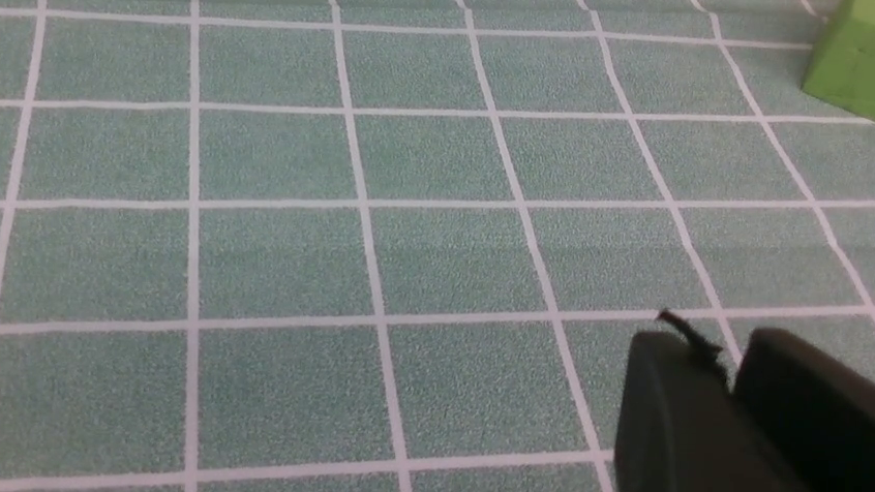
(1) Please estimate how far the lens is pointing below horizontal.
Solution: About 50 deg.
